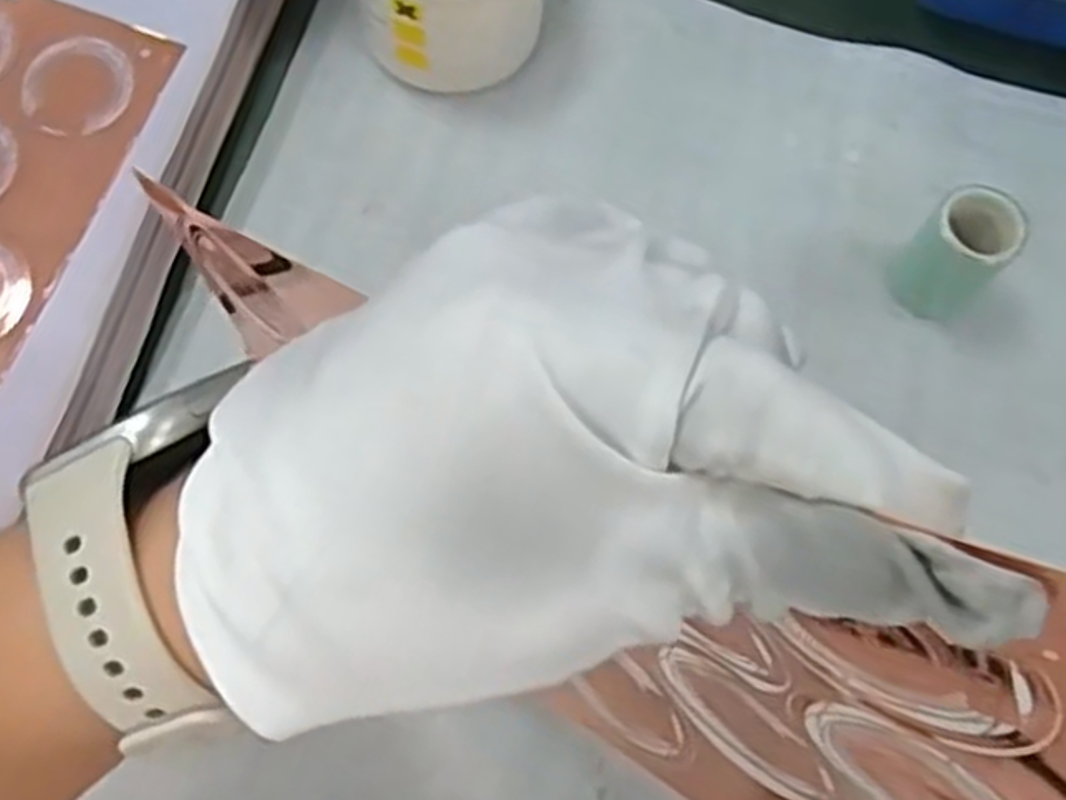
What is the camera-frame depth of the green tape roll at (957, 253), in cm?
50.5
